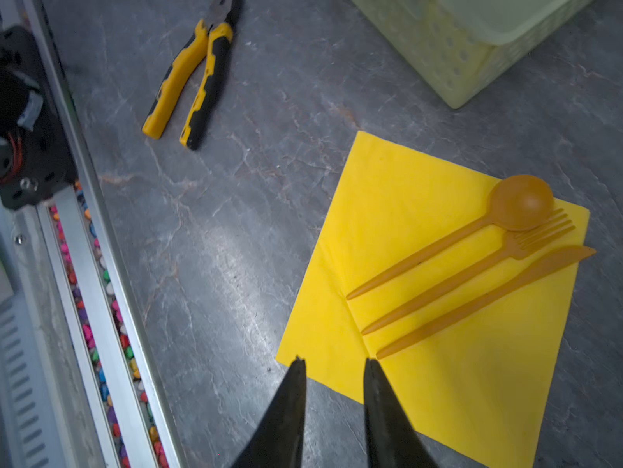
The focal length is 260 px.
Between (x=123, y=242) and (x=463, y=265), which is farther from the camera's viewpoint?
(x=123, y=242)

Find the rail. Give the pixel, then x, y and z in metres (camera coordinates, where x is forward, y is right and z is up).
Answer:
(92, 250), at (0.269, -0.206, -0.014)

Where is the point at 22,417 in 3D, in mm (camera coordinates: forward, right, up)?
(252, -245, -146)

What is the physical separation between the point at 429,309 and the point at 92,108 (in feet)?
1.25

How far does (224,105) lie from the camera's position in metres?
0.27

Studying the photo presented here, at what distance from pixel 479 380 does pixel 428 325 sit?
5.2 centimetres

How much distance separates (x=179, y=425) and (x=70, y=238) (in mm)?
194

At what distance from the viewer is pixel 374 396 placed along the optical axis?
2.92 inches

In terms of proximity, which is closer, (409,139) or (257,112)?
(409,139)

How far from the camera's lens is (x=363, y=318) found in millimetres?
213

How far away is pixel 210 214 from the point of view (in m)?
0.25

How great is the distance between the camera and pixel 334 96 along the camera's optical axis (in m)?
0.25

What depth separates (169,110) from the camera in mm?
268

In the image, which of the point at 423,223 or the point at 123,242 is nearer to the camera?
the point at 423,223

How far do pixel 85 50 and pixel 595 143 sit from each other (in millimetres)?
519

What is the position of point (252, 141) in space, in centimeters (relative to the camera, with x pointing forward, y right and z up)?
(25.6, -5.6, 8.4)

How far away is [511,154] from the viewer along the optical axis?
21.3cm

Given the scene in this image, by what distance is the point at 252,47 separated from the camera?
27.3 cm
